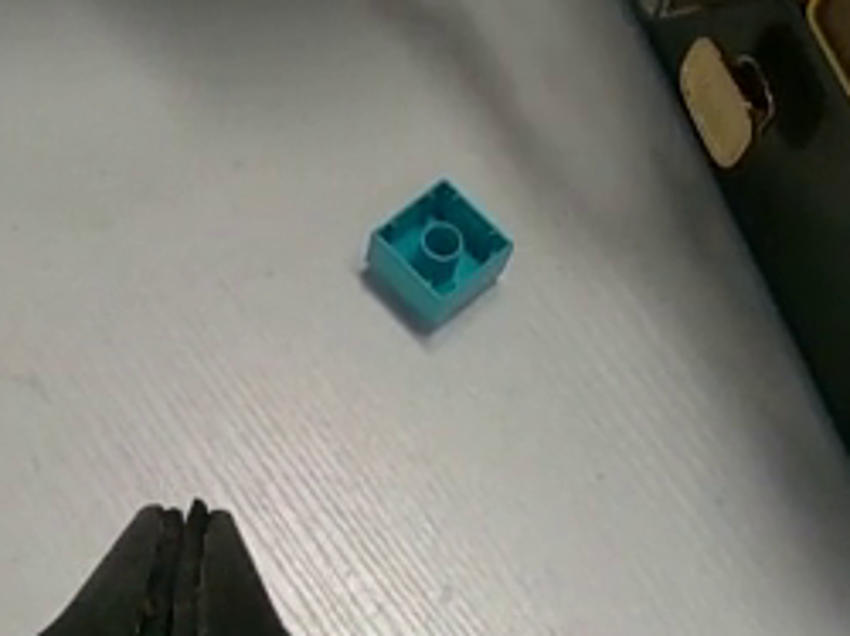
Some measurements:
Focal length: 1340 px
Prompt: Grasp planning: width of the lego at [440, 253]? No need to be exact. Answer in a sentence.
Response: The lego at [440, 253] is roughly 4 centimetres across.

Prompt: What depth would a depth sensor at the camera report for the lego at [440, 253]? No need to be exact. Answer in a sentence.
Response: The distance from the camera to the lego at [440, 253] is 42 centimetres.

